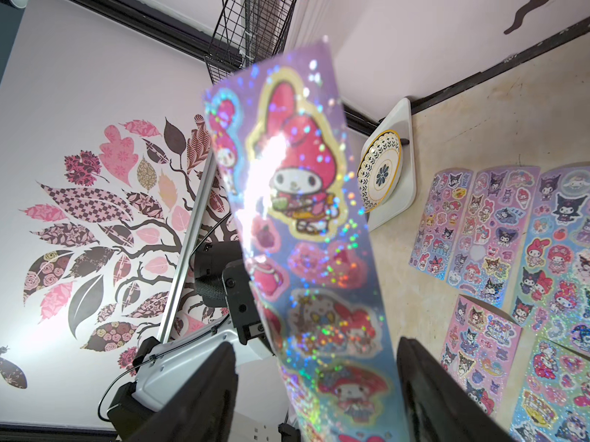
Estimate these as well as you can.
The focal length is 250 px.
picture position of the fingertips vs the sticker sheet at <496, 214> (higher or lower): lower
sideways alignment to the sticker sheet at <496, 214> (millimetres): right by 238
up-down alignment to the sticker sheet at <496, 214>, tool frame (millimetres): down by 62
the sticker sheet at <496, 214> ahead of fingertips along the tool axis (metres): 0.235
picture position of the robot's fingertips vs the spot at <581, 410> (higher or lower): higher
